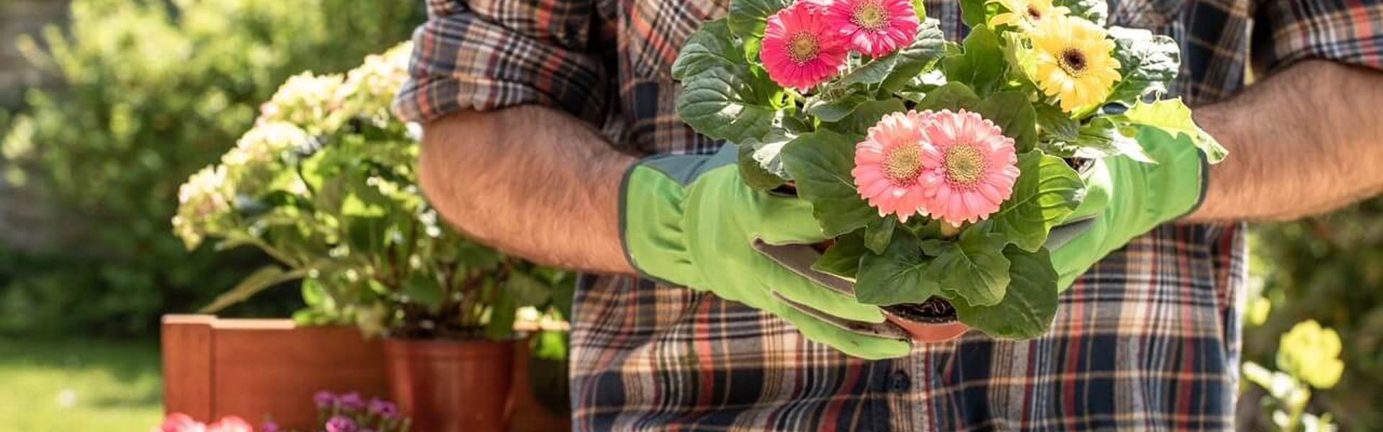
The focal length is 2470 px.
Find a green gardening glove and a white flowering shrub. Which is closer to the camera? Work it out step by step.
Green gardening glove: at (744, 250), depth ~ 152.8 cm
White flowering shrub: at (356, 216), depth ~ 201.2 cm
Comparison: 152.8 < 201.2
Closer to the camera: green gardening glove
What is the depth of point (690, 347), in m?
1.669
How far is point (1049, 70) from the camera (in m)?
1.340
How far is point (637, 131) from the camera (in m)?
1.740
